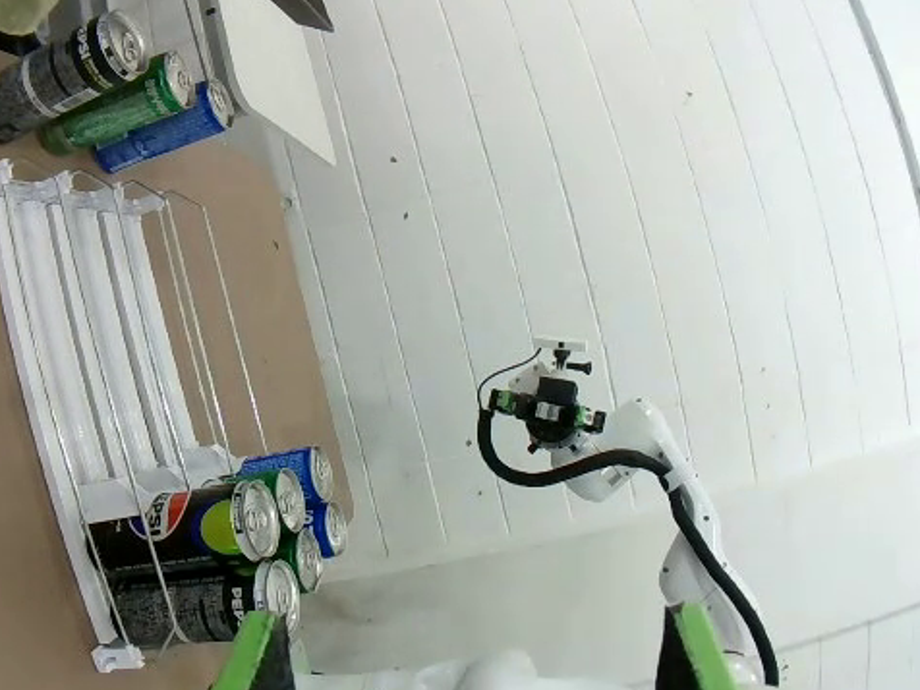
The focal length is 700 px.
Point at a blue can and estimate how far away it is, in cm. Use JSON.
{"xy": [327, 520], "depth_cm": 60.8}
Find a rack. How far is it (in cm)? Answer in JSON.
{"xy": [113, 364], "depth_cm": 56.9}
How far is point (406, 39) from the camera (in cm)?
184.3
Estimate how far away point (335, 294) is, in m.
2.048
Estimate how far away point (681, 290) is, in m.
1.838
